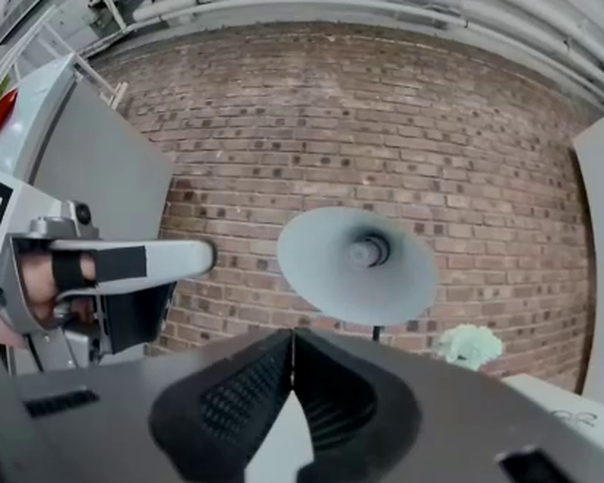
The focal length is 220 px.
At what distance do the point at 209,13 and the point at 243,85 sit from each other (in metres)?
0.951

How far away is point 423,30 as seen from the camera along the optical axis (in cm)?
91.2

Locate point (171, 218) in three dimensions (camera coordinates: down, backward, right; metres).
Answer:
(-0.082, -0.817, -0.530)

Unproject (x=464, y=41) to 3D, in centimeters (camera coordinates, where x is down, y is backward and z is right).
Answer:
(-124.2, -89.4, 107.8)

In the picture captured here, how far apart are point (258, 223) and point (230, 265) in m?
0.185

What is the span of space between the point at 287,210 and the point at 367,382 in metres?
0.753

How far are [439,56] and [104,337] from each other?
162.9cm

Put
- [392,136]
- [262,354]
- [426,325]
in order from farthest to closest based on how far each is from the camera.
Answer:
1. [392,136]
2. [426,325]
3. [262,354]

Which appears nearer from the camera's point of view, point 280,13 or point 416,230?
point 416,230

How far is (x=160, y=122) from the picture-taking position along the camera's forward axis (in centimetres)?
88.8

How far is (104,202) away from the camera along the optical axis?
1.545ft

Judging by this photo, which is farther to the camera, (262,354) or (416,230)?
(416,230)

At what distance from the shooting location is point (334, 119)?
83.5 cm

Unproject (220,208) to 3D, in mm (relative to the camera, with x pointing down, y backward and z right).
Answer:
(-123, -811, -316)

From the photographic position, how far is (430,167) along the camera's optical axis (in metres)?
0.792

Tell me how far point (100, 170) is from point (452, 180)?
1200 mm

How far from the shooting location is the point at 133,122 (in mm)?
904

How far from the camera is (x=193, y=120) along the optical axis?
2.863 ft

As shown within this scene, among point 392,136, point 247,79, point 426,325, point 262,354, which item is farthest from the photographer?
point 247,79

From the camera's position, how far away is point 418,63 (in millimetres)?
867

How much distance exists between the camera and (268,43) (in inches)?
36.31

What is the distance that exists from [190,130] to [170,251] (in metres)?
0.995
